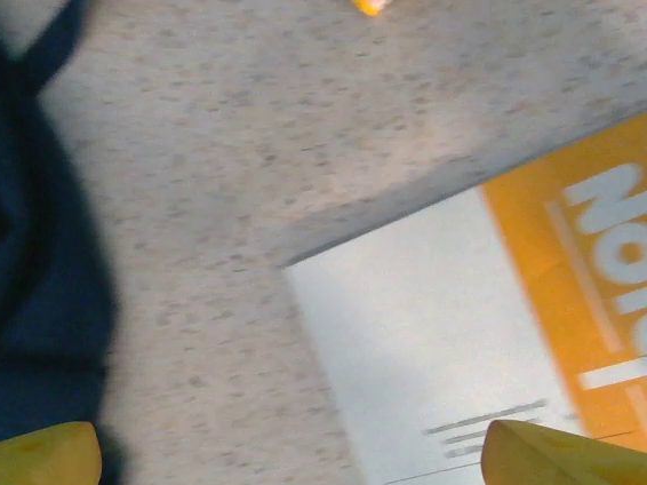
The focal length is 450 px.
Report fingertip-to-orange-and-white pack at column 453, row 366 range. Measure in inches. Format: JSON
=> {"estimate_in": 3.5}
